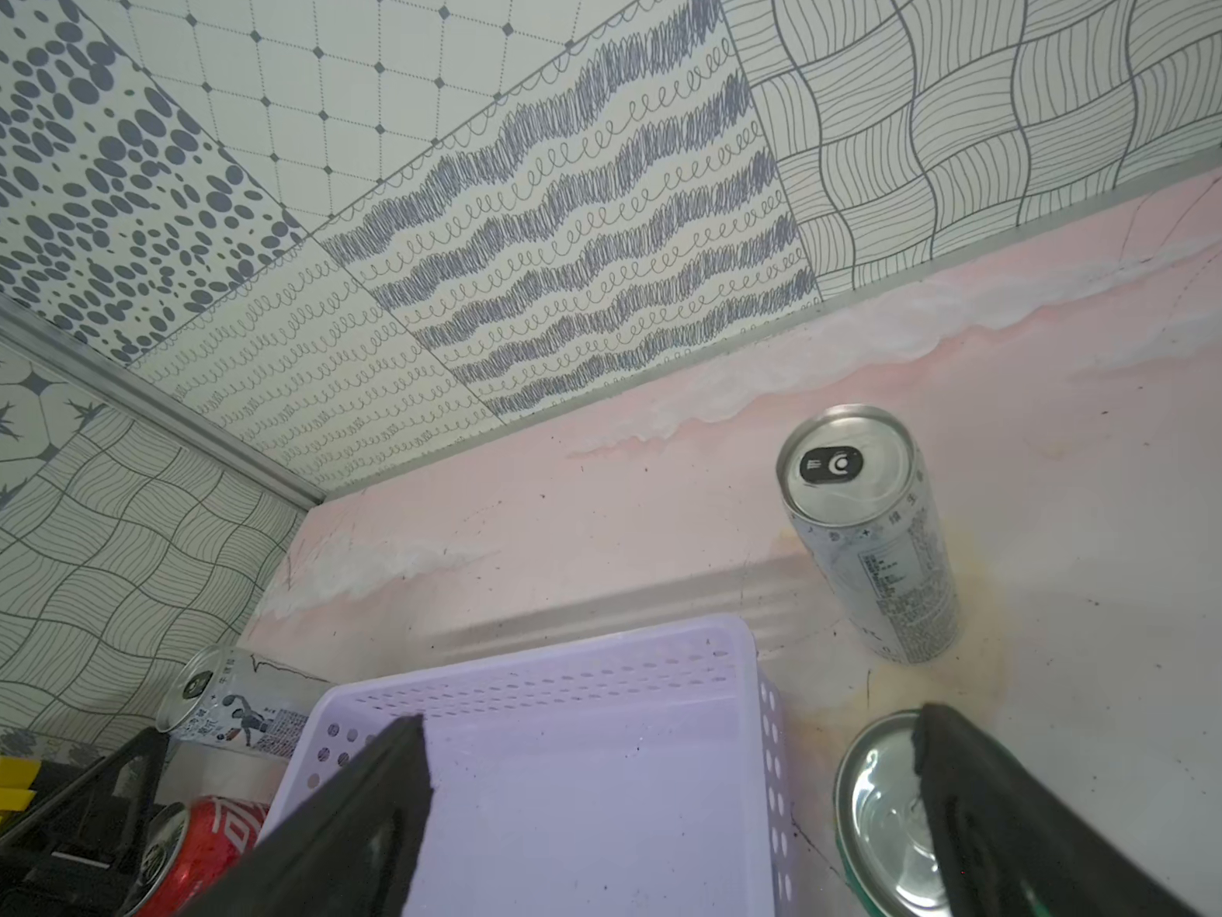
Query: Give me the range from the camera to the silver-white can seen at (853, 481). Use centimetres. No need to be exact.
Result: Its depth is about 20 centimetres.
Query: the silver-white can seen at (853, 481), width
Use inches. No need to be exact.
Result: That'd be about 2 inches.
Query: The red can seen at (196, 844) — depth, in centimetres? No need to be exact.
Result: I'd say 33 centimetres.
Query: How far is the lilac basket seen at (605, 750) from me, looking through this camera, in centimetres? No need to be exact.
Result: Maybe 34 centimetres.
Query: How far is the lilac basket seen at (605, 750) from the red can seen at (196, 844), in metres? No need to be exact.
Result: They're about 0.26 metres apart.
